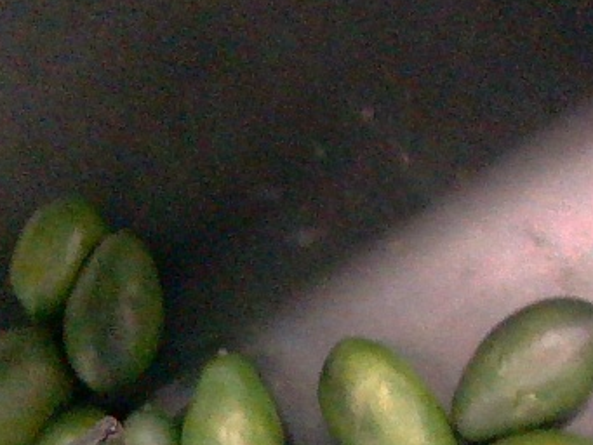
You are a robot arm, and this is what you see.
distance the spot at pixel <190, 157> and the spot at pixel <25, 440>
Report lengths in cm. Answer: 20.7
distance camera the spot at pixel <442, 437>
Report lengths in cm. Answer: 34.3
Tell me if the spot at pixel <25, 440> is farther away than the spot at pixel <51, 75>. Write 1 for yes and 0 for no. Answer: 0
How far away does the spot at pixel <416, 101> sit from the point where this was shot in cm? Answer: 44.2
